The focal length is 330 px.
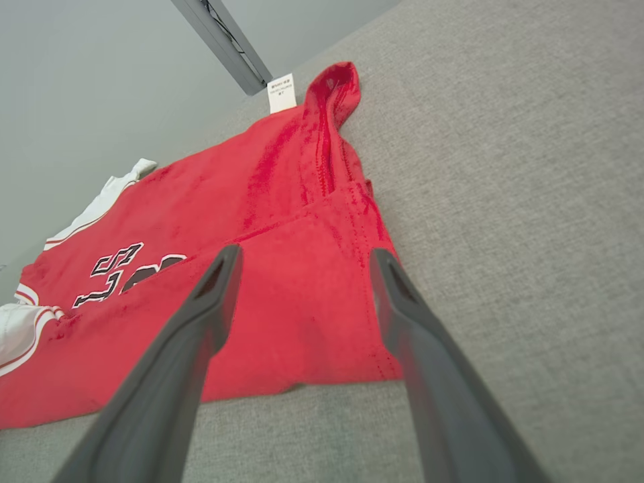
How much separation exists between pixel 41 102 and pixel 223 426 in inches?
28.89

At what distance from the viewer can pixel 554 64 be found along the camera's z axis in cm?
17.7

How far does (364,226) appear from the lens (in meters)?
0.166

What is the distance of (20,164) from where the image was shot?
2.211 feet

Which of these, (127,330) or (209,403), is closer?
(209,403)

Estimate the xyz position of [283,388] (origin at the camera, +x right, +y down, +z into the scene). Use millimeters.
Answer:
(-19, 70, 155)

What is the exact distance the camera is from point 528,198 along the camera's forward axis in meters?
0.147

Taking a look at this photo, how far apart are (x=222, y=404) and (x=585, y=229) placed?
183mm

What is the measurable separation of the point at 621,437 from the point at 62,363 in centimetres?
31.2

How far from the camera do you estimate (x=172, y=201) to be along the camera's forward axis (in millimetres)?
273

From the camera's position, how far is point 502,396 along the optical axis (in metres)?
0.119

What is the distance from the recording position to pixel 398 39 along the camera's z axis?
0.262 m

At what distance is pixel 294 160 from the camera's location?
22.0 cm

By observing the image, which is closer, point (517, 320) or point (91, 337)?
point (517, 320)

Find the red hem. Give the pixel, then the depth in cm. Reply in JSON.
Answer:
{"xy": [311, 322], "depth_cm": 15.9}

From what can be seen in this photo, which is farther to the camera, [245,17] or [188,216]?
[245,17]

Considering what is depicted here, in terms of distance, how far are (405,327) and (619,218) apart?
11.1 cm

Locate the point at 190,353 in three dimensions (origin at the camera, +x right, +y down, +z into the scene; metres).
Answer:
(-0.028, 0.024, 0.069)
